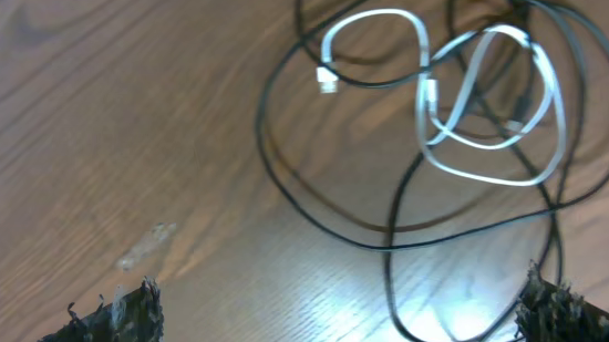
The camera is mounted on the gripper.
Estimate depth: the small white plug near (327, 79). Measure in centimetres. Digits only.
30.9
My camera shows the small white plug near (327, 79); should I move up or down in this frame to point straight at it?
up
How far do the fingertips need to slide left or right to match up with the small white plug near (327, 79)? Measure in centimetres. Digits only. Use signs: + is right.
-0.6
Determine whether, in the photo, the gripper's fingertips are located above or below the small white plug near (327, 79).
below
